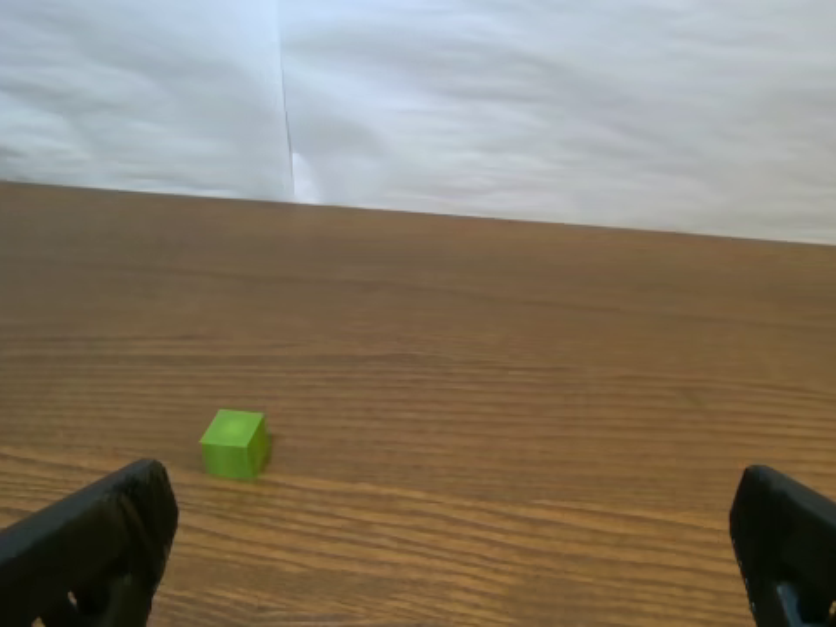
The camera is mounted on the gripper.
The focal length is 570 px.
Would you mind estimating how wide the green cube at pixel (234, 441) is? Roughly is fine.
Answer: I'd put it at 4 centimetres.
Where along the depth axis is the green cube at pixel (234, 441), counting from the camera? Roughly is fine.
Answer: The green cube at pixel (234, 441) sits about 30 centimetres away.
